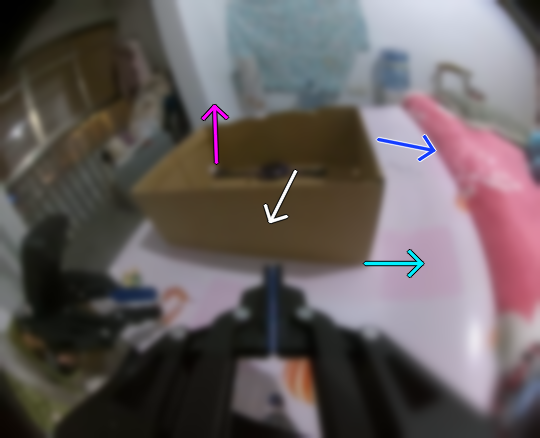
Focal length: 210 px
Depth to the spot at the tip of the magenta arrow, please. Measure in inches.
61.8 inches
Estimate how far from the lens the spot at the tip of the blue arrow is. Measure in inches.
12.6 inches
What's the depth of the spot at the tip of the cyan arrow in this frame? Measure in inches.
7.3 inches
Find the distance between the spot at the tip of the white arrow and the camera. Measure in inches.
7.5 inches
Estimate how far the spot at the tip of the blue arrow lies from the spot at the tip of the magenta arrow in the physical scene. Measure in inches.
68.7 inches
